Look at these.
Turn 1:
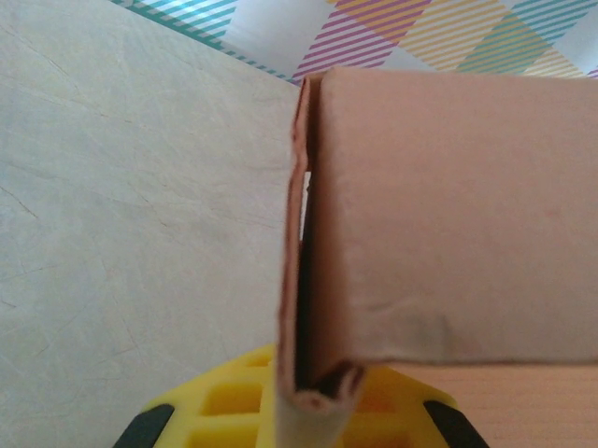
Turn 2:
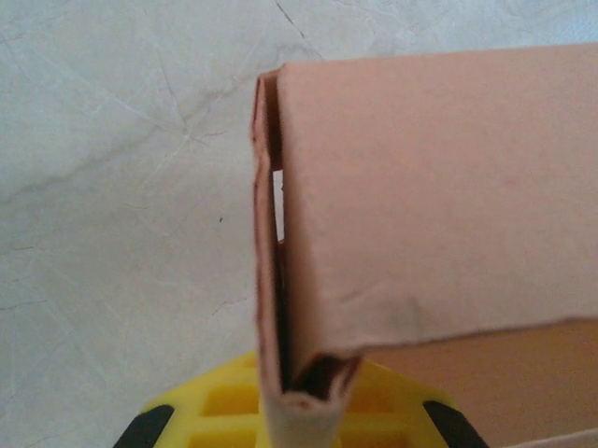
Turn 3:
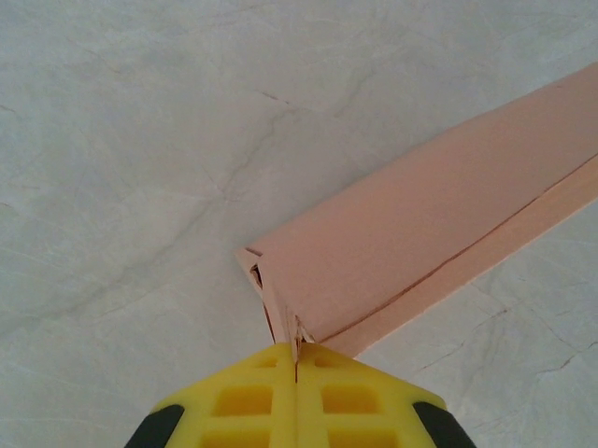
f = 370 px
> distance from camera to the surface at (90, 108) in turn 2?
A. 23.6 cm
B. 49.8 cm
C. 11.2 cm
C. 11.2 cm
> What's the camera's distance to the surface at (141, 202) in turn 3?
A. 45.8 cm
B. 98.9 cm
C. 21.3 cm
C. 21.3 cm
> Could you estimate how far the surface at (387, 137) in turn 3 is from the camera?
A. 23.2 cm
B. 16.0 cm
A. 23.2 cm
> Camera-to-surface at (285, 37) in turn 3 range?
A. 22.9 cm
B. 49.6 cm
A. 22.9 cm
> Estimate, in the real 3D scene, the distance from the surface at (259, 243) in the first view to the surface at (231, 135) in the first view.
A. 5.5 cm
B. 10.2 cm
B. 10.2 cm
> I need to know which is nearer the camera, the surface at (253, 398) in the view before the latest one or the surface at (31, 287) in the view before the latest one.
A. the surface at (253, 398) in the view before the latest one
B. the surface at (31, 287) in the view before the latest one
A. the surface at (253, 398) in the view before the latest one
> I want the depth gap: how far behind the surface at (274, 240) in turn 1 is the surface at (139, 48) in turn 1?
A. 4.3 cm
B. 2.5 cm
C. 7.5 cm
A. 4.3 cm
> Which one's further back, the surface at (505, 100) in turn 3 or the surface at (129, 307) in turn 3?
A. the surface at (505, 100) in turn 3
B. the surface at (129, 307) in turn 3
A. the surface at (505, 100) in turn 3
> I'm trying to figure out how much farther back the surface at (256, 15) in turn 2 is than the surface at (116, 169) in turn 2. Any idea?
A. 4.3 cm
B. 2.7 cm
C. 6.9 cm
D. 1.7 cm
B. 2.7 cm
